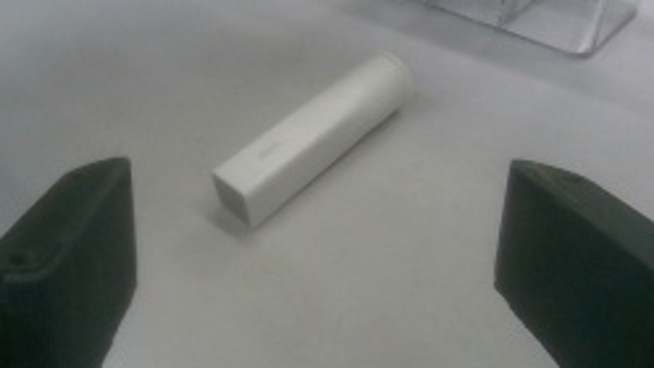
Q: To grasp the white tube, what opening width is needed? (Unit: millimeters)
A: 25 mm.
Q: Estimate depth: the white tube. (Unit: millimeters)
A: 208 mm.
